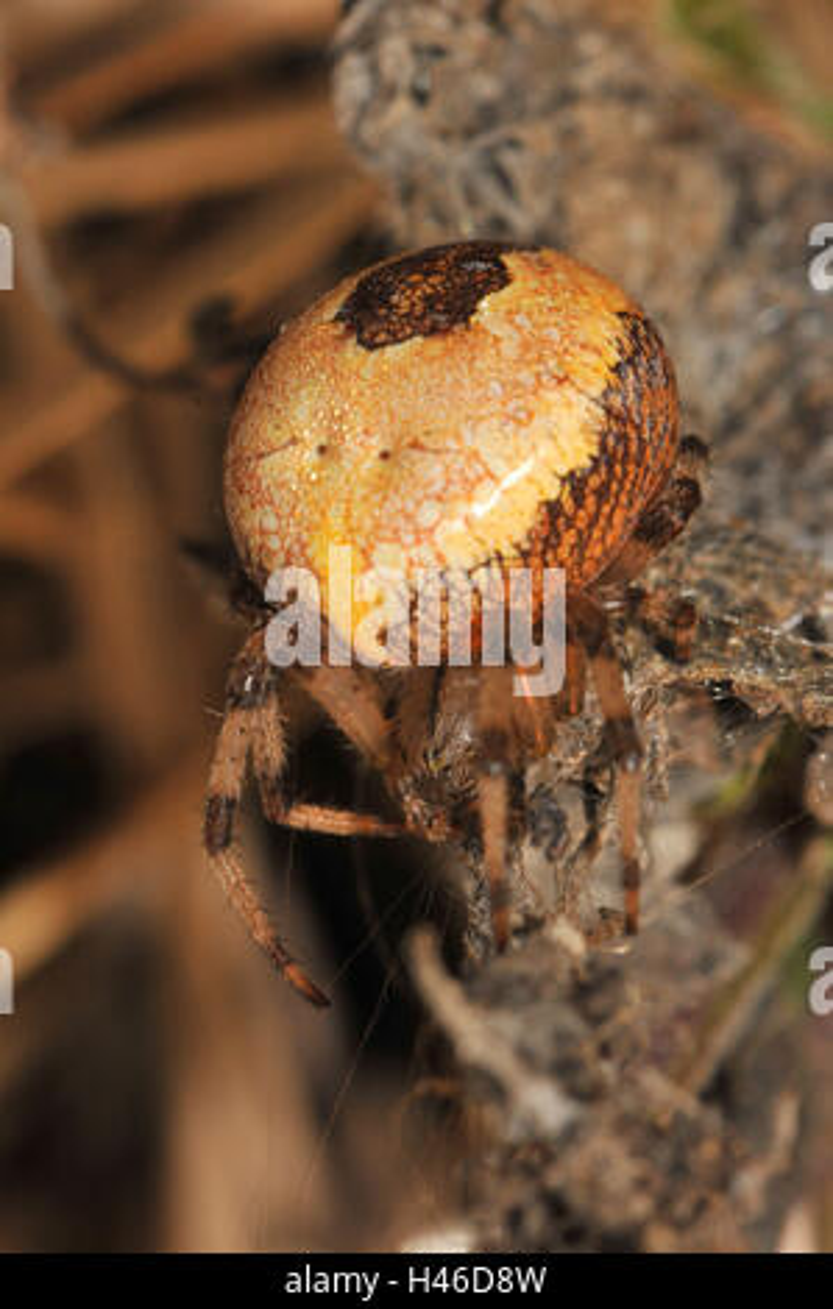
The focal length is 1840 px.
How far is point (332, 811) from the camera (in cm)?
5.5
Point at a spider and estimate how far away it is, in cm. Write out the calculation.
Position in the image: (466, 491)
Opposite edges: (321, 1004), (516, 246)
Span in pixels = sqrt((516 - 321)^2 + (1004 - 246)^2) = 783 px
Physical span ≈ 2.2 cm
Distance = focal length * physical span / span in pixels = 1840 * 2.2 / 783 = 5.2 cm
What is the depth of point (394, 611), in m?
0.051
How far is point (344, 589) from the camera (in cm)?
5.1
